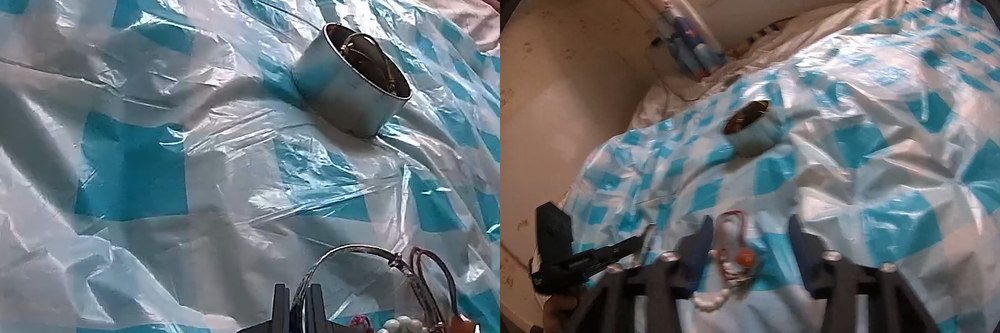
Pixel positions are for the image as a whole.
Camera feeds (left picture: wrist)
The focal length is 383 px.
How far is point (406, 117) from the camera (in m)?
0.367
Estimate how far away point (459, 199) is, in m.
0.319
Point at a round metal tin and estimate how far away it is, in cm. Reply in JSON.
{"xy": [353, 82], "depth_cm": 27.7}
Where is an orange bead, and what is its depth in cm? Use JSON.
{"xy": [465, 330], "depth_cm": 21.0}
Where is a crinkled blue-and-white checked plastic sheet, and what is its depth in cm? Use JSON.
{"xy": [76, 120], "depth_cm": 16.2}
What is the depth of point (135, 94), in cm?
18.9
